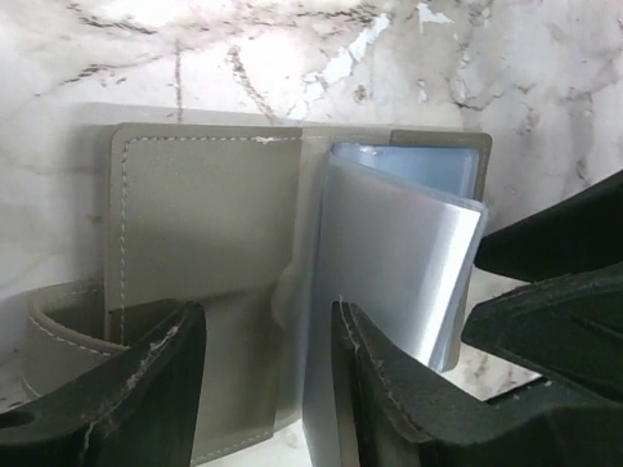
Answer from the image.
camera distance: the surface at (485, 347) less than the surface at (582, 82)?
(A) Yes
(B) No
A

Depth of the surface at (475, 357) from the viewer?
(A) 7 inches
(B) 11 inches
B

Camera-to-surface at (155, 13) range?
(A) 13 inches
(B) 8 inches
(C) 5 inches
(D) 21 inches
C

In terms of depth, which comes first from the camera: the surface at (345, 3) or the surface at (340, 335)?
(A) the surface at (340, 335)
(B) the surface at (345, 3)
A

